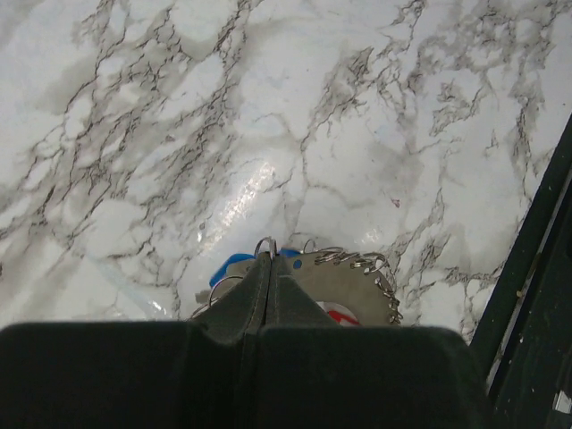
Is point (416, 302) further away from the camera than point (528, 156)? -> no
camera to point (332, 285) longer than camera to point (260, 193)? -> no
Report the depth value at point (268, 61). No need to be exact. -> 30 cm
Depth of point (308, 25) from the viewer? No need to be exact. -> 32 cm
